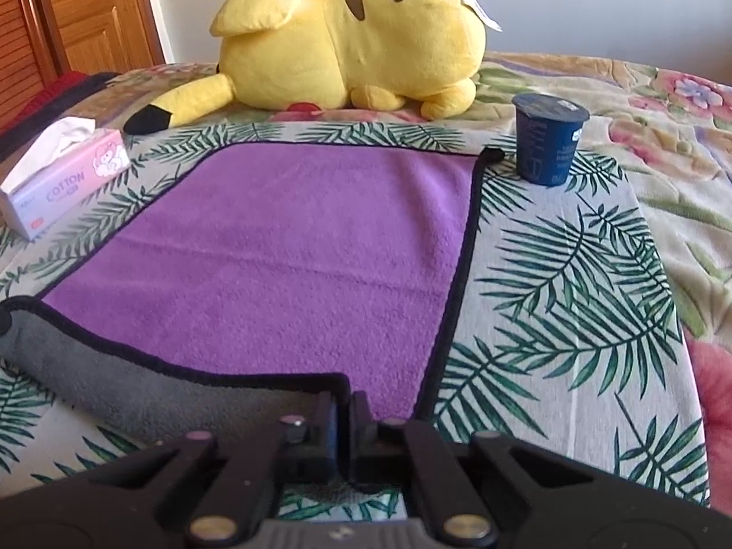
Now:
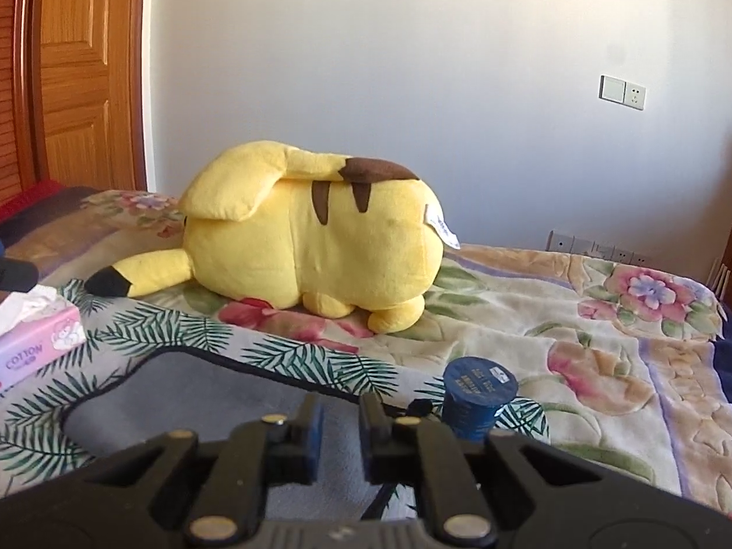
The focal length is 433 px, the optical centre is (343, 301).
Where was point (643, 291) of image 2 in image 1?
[690, 92]
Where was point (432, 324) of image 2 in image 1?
[487, 107]
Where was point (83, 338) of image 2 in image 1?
[126, 163]
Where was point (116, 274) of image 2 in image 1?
[154, 109]
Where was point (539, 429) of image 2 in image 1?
[617, 175]
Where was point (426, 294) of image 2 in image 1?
[475, 83]
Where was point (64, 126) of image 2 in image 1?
[76, 37]
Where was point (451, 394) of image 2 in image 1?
[524, 116]
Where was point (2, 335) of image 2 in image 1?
[41, 169]
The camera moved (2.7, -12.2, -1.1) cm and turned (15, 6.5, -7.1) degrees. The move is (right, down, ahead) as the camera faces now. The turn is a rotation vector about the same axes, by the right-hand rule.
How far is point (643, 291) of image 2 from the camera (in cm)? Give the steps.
In image 1: (690, 92)
Lens distortion: too large to triangulate
Estimated depth ≈ 65.0 cm
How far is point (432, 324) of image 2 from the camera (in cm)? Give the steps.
In image 1: (487, 107)
Lens distortion: too large to triangulate
Estimated depth ≈ 58.2 cm
